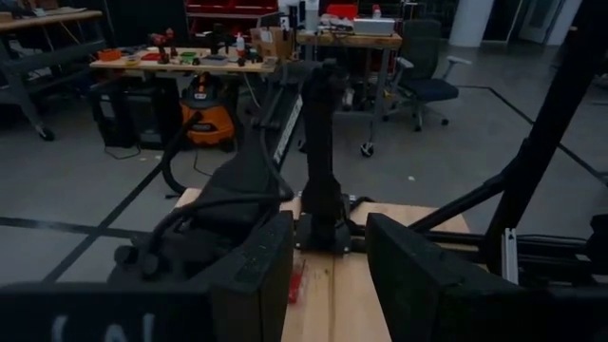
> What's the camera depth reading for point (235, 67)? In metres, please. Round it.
2.7 meters
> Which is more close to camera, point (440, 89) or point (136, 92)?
Point (136, 92)
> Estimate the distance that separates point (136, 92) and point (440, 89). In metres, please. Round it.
3.0 meters
